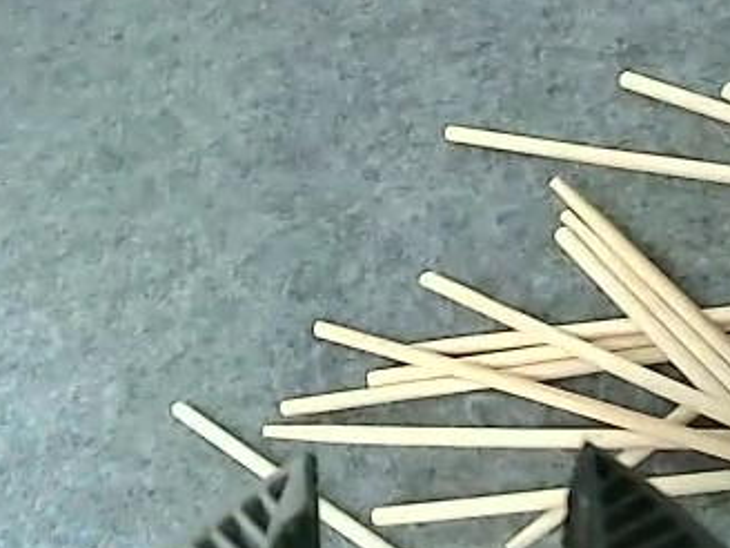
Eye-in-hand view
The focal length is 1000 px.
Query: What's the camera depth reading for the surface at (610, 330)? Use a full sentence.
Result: Relative to the camera, the surface at (610, 330) sits at a depth of 0.305m.
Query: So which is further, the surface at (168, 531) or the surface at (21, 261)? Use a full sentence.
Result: Between the surface at (168, 531) and the surface at (21, 261), the more distant from the lens is the surface at (21, 261).
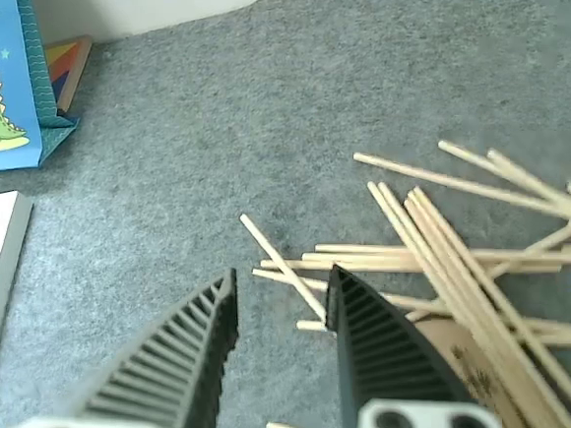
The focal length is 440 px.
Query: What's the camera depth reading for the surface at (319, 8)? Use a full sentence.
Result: Relative to the camera, the surface at (319, 8) sits at a depth of 0.459m.
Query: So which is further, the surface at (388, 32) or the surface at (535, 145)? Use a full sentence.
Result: Between the surface at (388, 32) and the surface at (535, 145), the more distant from the lens is the surface at (388, 32).
